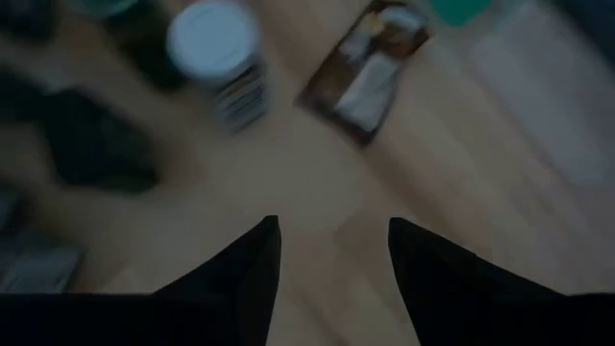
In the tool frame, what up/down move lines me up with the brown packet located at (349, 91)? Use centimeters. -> Up 2.6 cm
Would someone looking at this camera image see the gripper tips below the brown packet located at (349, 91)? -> Yes
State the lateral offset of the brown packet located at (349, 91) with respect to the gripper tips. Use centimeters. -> Right 2.6 cm
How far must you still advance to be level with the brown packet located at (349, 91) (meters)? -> 0.200 m
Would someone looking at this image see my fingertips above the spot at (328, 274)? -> Yes
